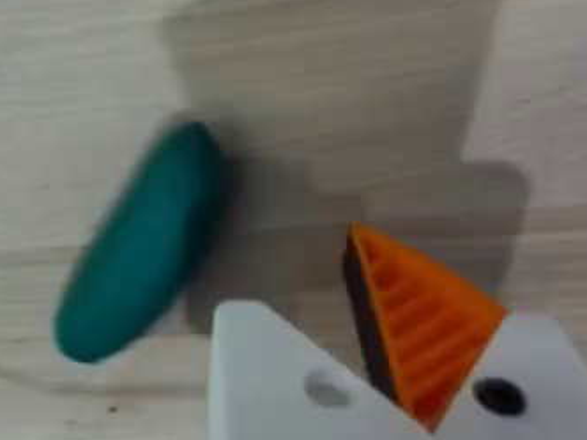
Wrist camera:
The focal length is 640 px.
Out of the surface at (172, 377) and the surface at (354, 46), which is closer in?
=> Pretty sure it's the surface at (354, 46).
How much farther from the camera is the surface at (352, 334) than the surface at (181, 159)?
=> by 5.2 cm
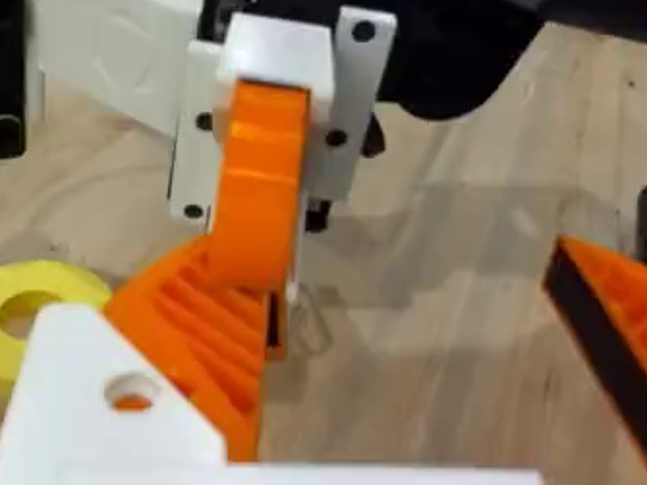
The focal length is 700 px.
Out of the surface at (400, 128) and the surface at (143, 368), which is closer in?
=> Pretty sure it's the surface at (143, 368).
